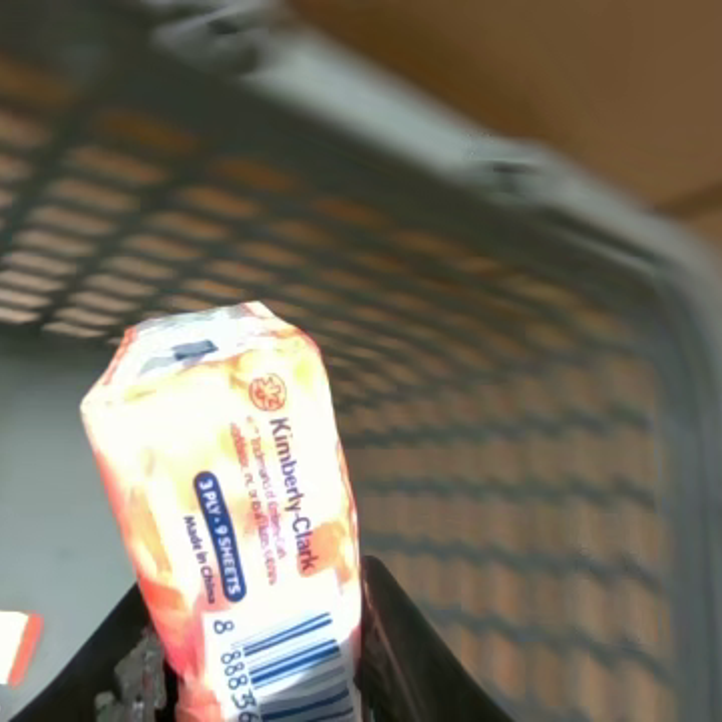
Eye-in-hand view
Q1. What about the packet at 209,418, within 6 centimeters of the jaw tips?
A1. yes

